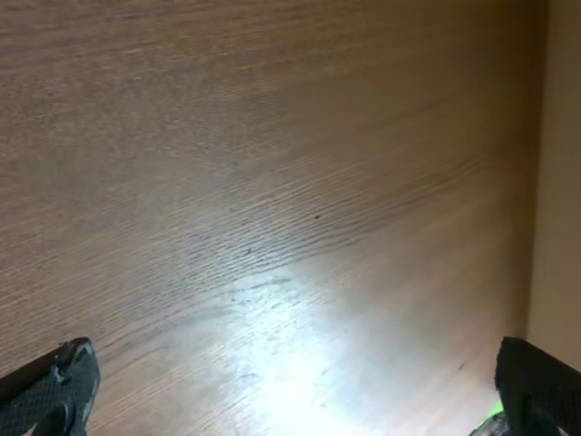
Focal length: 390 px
Behind the spot at pixel (412, 61), at a greater camera distance, sits the spot at pixel (542, 250), by 19.5 cm.
The spot at pixel (574, 407) has a depth from the camera of 7.0 cm.
For the table @ (206, 182) versus the spot at pixel (327, 285), closer to the camera is the table @ (206, 182).
In the comparison between the spot at pixel (153, 184) and the spot at pixel (410, 253), the closer to the camera is the spot at pixel (153, 184).
Looking through the camera, the spot at pixel (377, 222) is about 33.4 cm away.
